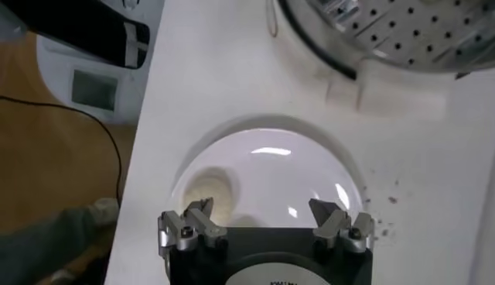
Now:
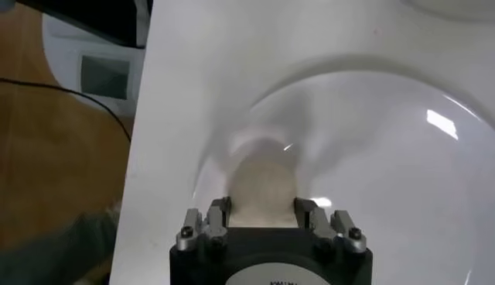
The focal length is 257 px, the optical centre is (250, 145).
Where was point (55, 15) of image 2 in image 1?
[57, 40]
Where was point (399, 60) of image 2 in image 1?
[301, 120]
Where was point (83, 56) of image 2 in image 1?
[75, 70]
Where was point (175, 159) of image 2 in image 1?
[160, 173]
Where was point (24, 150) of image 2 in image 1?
[6, 148]
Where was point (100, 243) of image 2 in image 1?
[82, 236]
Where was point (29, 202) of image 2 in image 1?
[8, 197]
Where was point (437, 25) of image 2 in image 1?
[323, 101]
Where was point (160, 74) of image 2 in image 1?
[152, 118]
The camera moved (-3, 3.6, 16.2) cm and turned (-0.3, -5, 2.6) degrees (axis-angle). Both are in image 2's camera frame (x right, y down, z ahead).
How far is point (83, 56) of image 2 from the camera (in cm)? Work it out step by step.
Match in image 1: (75, 70)
Lens distortion: small
Corrected for the turn = (75, 70) rotated by (0.3, 5, -2.6) degrees = (103, 80)
Parallax in y = 80 - 56 = 24 px
Pixels from centre = 80 - 145 = -65 px
Depth = (focal length * move down - pixels from centre * move ahead) / parallax = (257 * 3.6 - (-65) * 16.2) / 24 = (925.2 - (-1053)) / 24 = 1978.2 / 24 = 82.4 cm
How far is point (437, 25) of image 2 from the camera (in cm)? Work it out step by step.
Match in image 1: (323, 101)
Lens distortion: small
Corrected for the turn = (323, 101) rotated by (0.3, 5, -2.6) degrees = (346, 94)
Parallax in x = 346 - 437 = -91 px
Pixels from centre = 346 - 250 = 96 px
Depth = (focal length * move right - pixels from centre * move ahead) / parallax = (257 * (-3) - 96 * 16.2) / (-91) = (-771 - 1555.2) / (-91) = -2326.2 / (-91) = 25.6 cm
